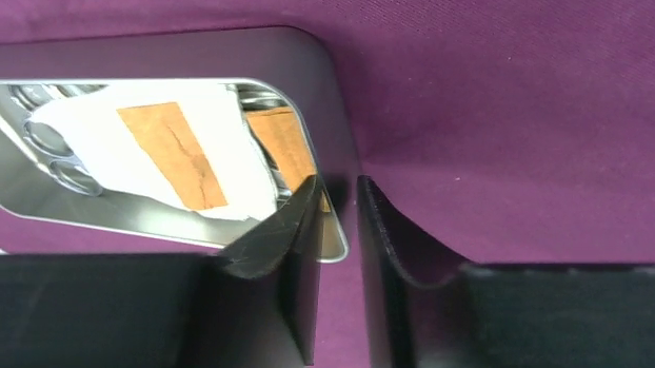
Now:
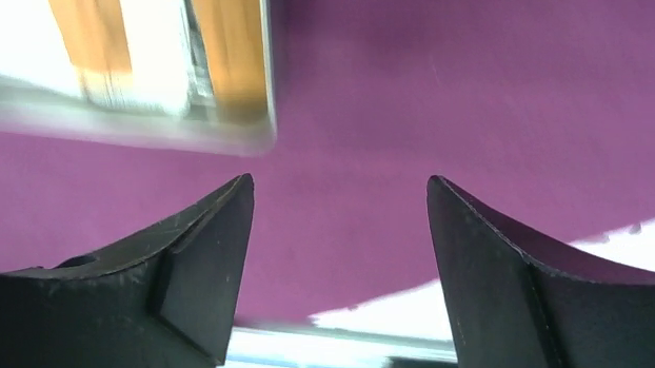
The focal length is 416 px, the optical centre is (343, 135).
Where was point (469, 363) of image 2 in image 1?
on the gripper
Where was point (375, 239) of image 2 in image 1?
hidden
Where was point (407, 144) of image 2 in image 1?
hidden
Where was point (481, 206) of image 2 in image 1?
on the gripper
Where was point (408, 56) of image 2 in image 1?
[425, 165]
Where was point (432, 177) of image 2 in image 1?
on the gripper
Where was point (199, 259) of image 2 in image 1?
on the gripper
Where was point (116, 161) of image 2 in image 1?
hidden
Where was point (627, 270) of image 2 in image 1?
on the gripper
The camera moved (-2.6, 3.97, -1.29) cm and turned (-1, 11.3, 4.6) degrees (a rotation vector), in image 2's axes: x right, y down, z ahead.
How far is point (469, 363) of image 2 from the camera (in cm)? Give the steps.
Match in image 1: it moves with the camera, so can't triangulate
Depth by eye ~ 10.0 cm
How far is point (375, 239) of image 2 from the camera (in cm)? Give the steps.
Match in image 1: hidden, so can't triangulate
Depth by eye ~ 26.5 cm
